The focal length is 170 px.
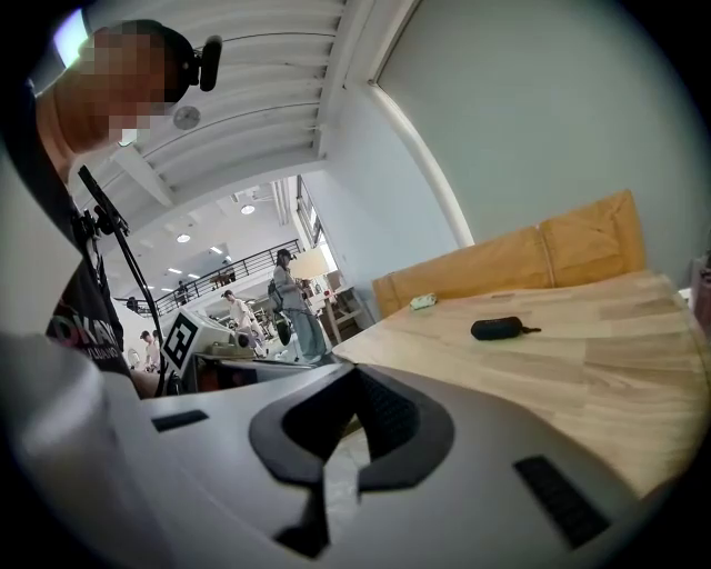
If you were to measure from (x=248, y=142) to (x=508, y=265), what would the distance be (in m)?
2.516

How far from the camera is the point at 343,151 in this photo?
4.954 ft

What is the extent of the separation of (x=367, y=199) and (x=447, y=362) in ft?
4.988

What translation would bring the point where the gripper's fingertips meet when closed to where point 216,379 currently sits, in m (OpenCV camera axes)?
(-0.148, 0.056, 0.031)

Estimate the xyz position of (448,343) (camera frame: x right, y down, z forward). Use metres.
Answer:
(0.328, 0.223, 0.533)

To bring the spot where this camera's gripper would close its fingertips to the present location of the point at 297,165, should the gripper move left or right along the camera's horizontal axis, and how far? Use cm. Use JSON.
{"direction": "left", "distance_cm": 71.5}

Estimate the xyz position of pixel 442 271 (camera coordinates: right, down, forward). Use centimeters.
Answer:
(54.8, -6.2, 98.9)

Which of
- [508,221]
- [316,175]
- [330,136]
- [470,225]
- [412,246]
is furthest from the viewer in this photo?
[316,175]

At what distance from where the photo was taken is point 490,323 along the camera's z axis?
432 mm

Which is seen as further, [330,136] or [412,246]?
[330,136]

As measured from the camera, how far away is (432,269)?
1.064 m

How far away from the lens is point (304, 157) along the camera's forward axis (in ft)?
5.891

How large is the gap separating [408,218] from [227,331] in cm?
124.7

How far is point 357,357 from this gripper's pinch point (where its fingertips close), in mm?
711

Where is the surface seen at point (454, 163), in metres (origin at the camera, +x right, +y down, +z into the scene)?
(0.598, -0.712, 0.804)

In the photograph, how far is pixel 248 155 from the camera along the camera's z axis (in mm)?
1501

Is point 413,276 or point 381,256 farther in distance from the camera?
point 381,256

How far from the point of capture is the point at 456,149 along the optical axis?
2.463 ft

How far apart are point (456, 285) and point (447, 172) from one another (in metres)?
0.713

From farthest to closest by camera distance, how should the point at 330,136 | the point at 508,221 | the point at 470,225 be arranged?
the point at 330,136
the point at 470,225
the point at 508,221

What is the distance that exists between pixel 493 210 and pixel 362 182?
3.818 ft

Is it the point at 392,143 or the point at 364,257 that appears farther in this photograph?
the point at 364,257

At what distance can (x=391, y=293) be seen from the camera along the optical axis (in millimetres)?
1624

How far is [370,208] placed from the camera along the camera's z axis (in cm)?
154.4

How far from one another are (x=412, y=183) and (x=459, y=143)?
385mm

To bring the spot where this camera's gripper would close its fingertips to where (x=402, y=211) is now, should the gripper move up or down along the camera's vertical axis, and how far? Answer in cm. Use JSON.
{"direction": "up", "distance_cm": 58.0}

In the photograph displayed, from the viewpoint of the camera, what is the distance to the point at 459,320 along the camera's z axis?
0.653 metres
